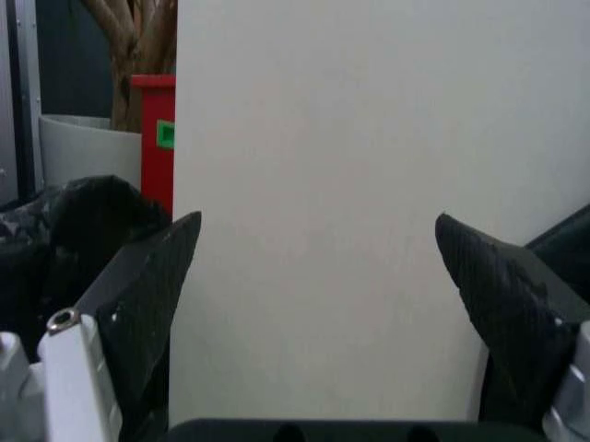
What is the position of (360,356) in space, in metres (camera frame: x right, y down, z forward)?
(0.095, 0.143, 0.419)

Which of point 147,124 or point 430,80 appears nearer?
point 430,80

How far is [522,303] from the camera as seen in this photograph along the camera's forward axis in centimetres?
7.8

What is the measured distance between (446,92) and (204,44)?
0.315m

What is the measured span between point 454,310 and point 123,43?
0.874 m

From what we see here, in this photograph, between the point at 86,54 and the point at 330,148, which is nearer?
the point at 330,148

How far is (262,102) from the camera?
15.68 inches

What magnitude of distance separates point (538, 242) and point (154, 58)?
2.762 feet

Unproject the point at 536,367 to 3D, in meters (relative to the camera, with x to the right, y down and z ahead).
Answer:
(0.062, 0.028, 0.075)

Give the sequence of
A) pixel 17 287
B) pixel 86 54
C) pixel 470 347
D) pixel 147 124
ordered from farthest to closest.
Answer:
1. pixel 86 54
2. pixel 147 124
3. pixel 470 347
4. pixel 17 287

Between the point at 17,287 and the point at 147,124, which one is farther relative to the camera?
the point at 147,124

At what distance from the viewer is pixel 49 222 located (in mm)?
360

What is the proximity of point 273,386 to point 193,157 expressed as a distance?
0.284 metres

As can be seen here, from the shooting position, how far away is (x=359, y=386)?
425 mm

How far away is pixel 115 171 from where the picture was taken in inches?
26.61

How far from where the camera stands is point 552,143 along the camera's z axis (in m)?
0.336

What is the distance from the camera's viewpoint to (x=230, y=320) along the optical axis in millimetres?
454

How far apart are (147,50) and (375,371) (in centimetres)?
77.9

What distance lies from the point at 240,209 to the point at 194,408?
27.0cm

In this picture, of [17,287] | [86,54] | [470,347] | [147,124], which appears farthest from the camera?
[86,54]

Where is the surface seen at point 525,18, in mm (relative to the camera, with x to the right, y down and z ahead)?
(256, -168, 325)

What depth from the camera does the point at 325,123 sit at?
1.264 feet

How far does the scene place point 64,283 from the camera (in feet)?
1.238
